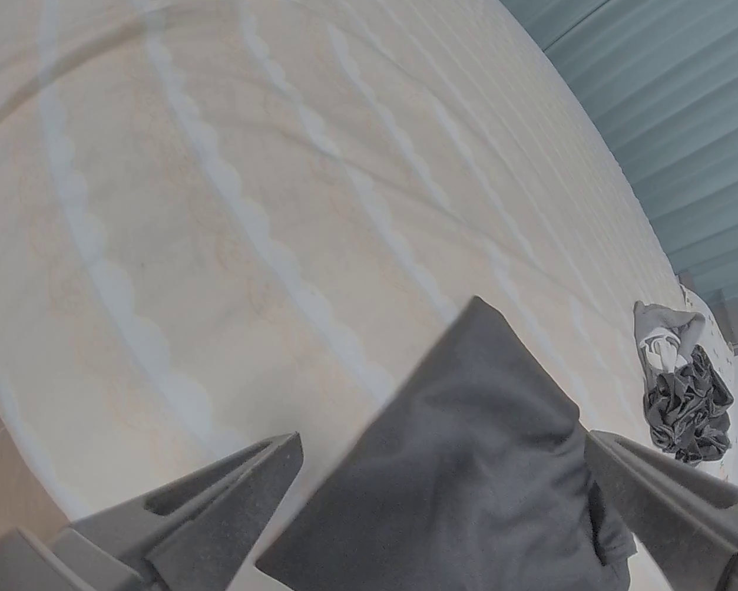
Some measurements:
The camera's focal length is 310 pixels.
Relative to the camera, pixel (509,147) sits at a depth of 0.342 m.
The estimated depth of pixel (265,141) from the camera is 0.181 m.
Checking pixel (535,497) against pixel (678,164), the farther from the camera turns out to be pixel (678,164).
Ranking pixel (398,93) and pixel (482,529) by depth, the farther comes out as pixel (398,93).
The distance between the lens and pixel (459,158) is 0.275 m.
